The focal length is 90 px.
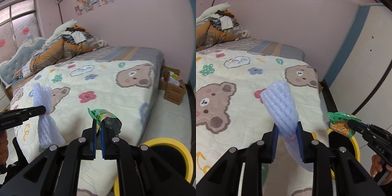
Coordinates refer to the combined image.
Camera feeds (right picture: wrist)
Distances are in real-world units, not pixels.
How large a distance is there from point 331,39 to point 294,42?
0.69 metres

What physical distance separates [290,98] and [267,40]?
171.5 centimetres

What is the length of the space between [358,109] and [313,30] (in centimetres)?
139.1

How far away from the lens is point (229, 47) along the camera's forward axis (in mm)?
741

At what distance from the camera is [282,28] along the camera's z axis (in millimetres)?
1265

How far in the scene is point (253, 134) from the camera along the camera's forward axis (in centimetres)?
20.5

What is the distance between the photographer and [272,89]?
0.12m

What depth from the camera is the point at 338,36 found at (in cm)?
127.5

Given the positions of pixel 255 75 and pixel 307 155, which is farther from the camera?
pixel 255 75

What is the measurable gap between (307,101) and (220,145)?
34.0 centimetres

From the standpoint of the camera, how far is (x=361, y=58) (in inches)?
34.69

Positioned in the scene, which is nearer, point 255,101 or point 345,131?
point 345,131

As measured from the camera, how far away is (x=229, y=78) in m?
0.33

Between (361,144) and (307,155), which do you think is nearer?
(307,155)

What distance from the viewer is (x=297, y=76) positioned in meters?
0.47

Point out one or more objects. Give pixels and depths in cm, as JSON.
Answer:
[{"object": "bear-print quilt", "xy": [226, 90], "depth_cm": 27.4}]

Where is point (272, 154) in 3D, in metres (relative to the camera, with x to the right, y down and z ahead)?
(-0.017, 0.047, 0.065)

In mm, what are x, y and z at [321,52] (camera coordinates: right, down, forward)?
(525, -844, 1530)
